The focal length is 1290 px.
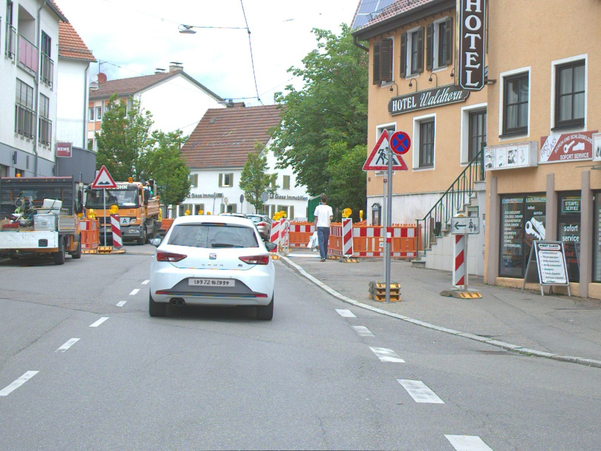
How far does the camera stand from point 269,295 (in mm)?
16977

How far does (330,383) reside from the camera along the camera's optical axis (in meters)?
11.5

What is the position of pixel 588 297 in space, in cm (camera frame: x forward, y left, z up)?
(2444, -545, -136)

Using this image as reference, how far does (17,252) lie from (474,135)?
12734 millimetres

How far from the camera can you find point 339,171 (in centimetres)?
5064

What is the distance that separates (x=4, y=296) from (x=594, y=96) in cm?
1156

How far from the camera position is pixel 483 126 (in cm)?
3542

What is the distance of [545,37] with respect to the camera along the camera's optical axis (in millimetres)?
26057

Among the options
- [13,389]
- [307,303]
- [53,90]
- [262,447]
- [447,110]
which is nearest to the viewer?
[262,447]

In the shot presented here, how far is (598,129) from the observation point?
24.2 meters

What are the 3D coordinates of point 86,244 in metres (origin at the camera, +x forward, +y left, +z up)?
(35.63, 5.94, -0.53)

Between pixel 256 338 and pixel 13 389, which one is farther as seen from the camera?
pixel 256 338

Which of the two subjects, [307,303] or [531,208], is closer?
[307,303]

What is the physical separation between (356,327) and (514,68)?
10.8 meters

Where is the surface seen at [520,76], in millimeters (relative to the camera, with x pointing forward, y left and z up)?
(26978, -4603, 3092)

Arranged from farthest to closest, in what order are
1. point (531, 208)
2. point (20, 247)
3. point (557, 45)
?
1. point (20, 247)
2. point (531, 208)
3. point (557, 45)

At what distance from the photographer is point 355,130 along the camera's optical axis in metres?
53.0

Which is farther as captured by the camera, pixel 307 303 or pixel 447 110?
pixel 447 110

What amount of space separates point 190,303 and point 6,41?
108ft

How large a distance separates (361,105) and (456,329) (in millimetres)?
33527

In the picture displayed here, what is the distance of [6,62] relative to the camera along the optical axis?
47499mm

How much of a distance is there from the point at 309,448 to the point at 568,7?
18.8m

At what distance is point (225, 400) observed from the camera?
404 inches
